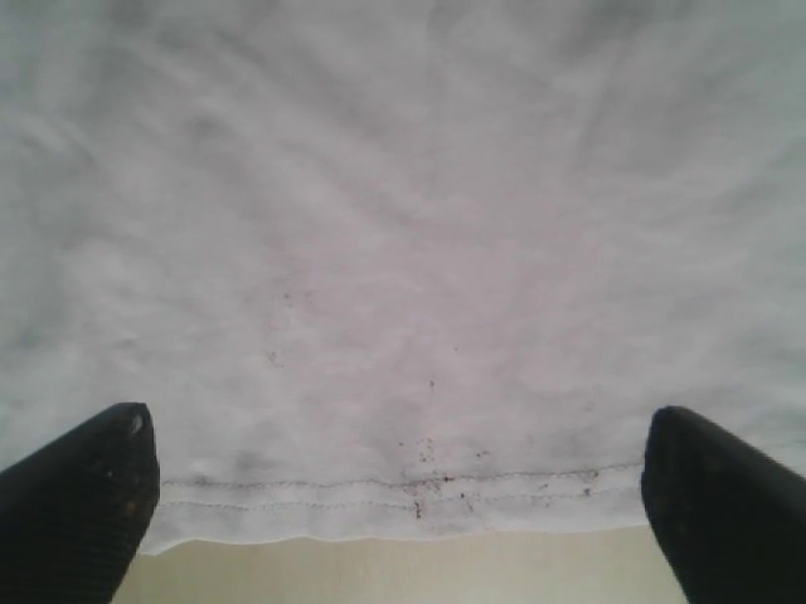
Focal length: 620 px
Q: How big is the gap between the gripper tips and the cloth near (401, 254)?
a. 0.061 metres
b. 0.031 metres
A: a.
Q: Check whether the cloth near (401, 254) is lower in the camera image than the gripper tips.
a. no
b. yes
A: a.
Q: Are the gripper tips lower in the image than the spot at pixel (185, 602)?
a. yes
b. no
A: b.
